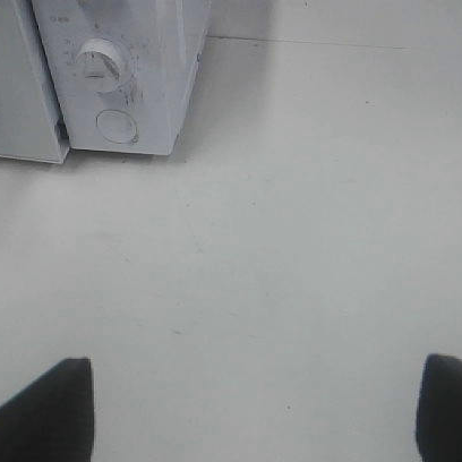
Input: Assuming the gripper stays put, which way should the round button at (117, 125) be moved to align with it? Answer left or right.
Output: right
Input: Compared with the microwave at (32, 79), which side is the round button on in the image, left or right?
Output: right
